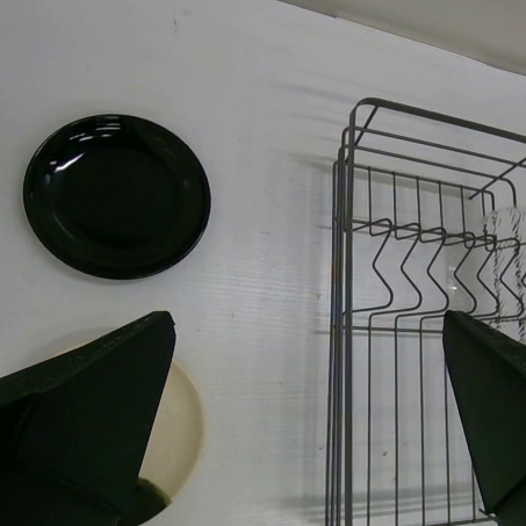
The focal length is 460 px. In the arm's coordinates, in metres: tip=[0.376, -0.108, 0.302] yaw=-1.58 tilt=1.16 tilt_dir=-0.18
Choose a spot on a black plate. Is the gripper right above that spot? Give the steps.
Black plate: pixel (116, 195)
Spot straight below the gripper: (199, 361)
Error right in the image ~ -0.082 m
Error up in the image ~ 0.142 m
Image right, in the arm's axes = (cos(yaw), sin(yaw)) = (cos(-1.58), sin(-1.58)) = (-0.009, -1.000)
Image up, in the arm's axes = (-sin(yaw), cos(yaw)) = (1.000, -0.009)
Move = error right * image right + error up * image up = -0.082 * (-0.009, -1.000) + 0.142 * (1.000, -0.009) = (0.143, 0.081) m
Goal = tip + move = (0.376, -0.108) + (0.143, 0.081) = (0.519, -0.027) m
Distance to move = sqrt(0.143**2 + 0.081**2) = 0.164 m
Lined up (within 0.02 m)? 0.164 >= 0.02, so no
